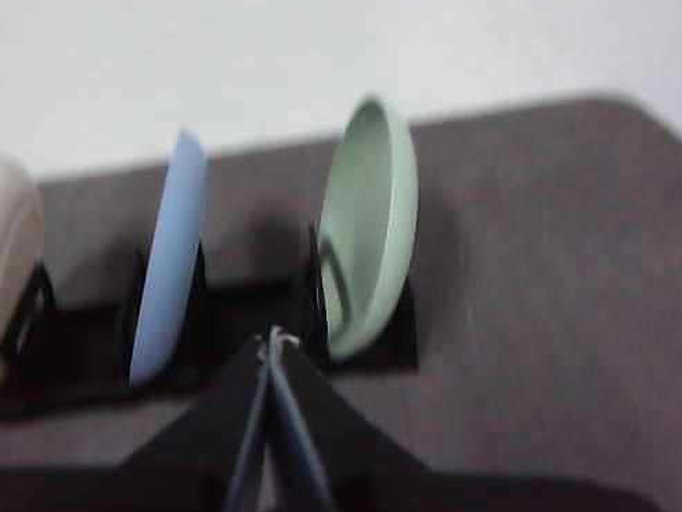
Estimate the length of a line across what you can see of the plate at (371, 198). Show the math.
Real size ≈ 18.3 cm
Edge pixels: (349, 356), (385, 104)
Size in pixels = sqrt((385 - 349)^2 + (356 - 104)^2) = 255 px
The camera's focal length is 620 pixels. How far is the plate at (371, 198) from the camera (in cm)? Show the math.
Depth = focal length * real size / size in pixels = 620 * 18.3 / 255 = 44.5 cm
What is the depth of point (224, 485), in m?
0.074
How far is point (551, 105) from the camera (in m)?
0.800
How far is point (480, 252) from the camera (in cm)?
58.1
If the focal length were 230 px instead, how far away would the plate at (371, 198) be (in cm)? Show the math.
Depth = focal length * real size / size in pixels = 230 * 18.3 / 255 = 16.5 cm
